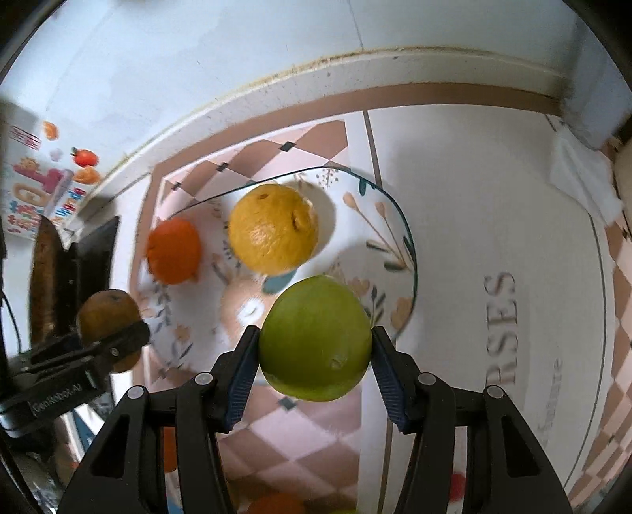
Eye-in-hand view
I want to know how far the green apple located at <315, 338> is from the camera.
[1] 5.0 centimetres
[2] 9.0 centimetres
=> [2]
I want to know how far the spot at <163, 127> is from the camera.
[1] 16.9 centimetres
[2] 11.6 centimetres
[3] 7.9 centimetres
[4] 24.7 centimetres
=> [4]
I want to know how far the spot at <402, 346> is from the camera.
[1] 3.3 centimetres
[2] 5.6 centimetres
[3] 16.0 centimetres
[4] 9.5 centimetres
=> [3]
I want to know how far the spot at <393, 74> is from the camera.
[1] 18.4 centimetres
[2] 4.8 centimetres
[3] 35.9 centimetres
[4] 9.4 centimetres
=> [1]
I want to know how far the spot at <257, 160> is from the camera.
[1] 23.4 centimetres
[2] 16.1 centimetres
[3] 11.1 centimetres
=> [1]
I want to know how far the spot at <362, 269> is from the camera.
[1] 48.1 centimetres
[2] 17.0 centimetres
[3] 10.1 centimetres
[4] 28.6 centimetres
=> [2]
